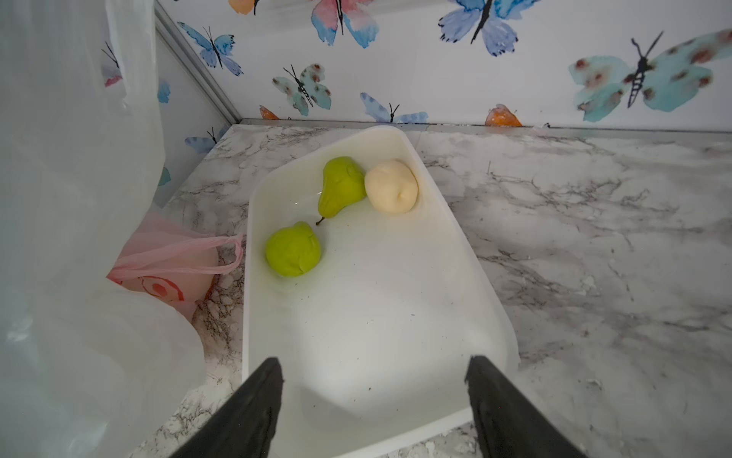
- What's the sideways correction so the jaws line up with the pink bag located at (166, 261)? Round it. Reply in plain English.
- Maybe 26 cm left.
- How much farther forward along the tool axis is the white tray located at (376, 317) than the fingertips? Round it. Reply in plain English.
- Around 17 cm forward.
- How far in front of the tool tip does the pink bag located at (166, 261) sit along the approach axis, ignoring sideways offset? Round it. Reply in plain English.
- About 21 cm along the axis.
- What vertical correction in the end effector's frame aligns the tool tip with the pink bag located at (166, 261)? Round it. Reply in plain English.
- Move 10 cm down.
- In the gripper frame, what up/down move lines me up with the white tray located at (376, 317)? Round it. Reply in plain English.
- You'd move 14 cm down.
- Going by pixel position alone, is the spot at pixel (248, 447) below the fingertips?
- Yes.
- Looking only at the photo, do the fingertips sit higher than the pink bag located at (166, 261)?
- No.
